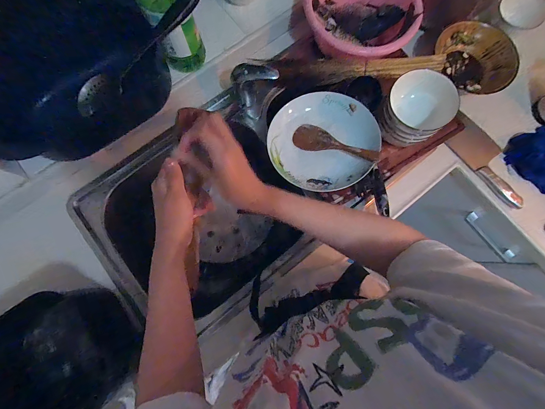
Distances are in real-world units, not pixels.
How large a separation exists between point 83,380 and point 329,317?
0.535 m

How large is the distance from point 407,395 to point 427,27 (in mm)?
813

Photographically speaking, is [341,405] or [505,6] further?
[505,6]

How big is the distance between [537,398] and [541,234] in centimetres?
63.7

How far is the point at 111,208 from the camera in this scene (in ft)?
2.022

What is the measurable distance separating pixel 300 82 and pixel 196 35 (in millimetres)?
256

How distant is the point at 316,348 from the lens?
10.42 inches

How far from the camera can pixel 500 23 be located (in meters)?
0.636

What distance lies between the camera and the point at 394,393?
18.3 centimetres

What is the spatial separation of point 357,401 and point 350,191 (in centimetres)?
46.5

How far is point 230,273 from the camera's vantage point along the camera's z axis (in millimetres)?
736

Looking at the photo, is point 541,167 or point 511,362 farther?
point 541,167

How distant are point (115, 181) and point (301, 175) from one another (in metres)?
0.443

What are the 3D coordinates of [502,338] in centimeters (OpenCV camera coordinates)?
(16.2, 9.5, 18.2)

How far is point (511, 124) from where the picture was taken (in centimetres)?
60.1

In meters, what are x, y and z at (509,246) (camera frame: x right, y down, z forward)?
(0.596, 0.104, 0.652)

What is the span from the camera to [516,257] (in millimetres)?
650

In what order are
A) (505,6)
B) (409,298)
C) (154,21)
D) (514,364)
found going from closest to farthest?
(514,364) < (409,298) < (154,21) < (505,6)

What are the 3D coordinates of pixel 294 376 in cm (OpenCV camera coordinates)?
(2.0, 15.4, 23.1)

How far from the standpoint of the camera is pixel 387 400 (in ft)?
0.594

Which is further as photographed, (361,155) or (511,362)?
(361,155)

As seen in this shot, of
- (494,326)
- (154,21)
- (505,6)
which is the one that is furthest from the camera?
(505,6)

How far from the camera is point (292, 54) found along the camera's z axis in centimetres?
66.2
